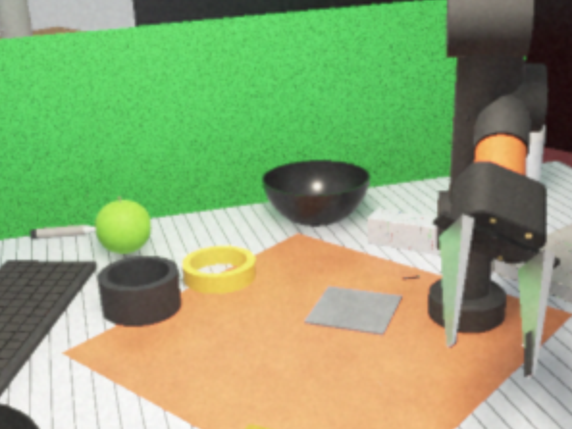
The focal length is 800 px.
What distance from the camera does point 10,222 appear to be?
132.9cm

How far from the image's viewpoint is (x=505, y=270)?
101.0cm

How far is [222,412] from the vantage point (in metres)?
0.764

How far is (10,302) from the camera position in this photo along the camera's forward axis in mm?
962

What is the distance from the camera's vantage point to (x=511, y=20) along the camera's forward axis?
704 millimetres

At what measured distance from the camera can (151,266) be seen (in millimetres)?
990

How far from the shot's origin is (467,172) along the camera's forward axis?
0.707 meters

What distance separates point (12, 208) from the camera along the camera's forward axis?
132.2 centimetres

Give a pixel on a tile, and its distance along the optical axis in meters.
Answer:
(355, 310), 0.936 meters
